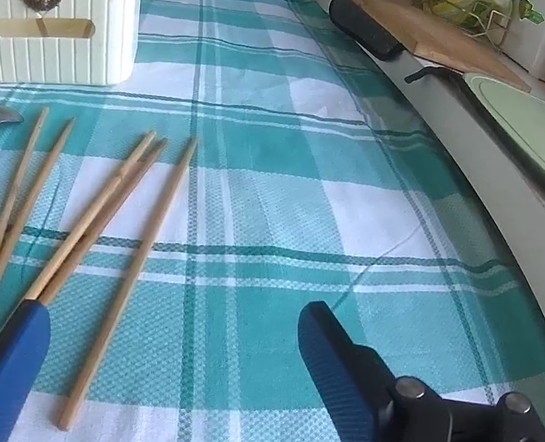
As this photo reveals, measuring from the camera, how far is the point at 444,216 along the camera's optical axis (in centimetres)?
31.8

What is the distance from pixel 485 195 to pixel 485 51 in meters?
0.361

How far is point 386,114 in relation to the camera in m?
0.428

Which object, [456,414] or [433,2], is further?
[433,2]

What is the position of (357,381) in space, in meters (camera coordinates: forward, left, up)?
(0.084, -0.020, -0.035)

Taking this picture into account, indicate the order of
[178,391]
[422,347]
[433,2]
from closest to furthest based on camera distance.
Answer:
1. [178,391]
2. [422,347]
3. [433,2]

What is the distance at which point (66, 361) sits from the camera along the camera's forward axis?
6.22 inches

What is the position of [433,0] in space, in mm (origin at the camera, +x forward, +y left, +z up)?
(769, -392, 471)

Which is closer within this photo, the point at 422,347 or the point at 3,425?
the point at 3,425

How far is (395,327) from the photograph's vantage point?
0.739 ft

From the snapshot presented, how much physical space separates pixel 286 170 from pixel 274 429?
0.192 meters

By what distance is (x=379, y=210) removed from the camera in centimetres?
30.1

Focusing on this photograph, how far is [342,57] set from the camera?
540mm

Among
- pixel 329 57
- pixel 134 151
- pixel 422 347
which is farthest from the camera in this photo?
pixel 329 57

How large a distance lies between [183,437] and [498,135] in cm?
32.6

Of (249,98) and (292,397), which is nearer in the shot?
(292,397)

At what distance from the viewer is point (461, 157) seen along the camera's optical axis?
35.5 cm

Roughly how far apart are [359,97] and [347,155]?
0.443 ft

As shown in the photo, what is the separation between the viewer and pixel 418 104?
42.7 centimetres

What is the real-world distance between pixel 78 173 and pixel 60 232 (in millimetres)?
56

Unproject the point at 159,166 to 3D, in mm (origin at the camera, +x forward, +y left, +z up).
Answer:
(275, 79, 38)

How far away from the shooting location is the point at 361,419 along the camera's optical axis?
7.7 cm

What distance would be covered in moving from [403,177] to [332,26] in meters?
0.433
